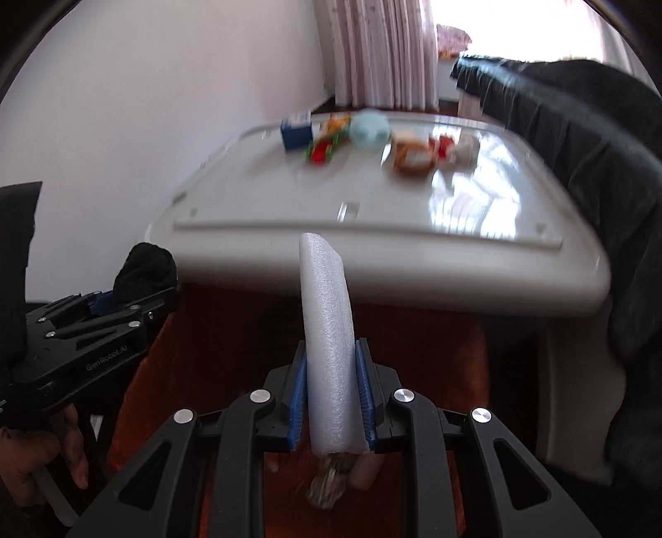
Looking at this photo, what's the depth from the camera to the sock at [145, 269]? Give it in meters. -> Roughly 0.141 meters
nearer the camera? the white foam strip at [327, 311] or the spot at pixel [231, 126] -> The white foam strip at [327, 311]
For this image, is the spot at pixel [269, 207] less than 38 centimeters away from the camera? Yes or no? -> Yes
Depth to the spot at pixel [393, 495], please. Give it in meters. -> Roughly 0.310 meters
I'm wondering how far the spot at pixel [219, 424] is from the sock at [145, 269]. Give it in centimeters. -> Roughly 13.3 centimeters
